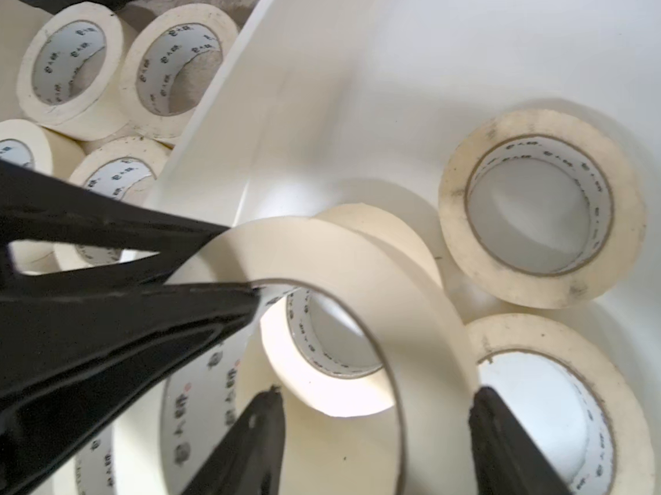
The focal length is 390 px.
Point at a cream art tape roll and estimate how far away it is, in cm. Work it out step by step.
Position in the image: (555, 138)
Edges: (444, 235), (637, 182)
Size in the image = sqrt((637 - 444)^2 + (235 - 182)^2) = 200 px
True size: about 11.2 cm
Distance from the camera = focal length * true size / size in the image = 390 * 11.2 / 200 = 21.8 cm
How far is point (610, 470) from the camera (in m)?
0.190
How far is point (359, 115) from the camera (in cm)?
31.0
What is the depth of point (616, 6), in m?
0.286
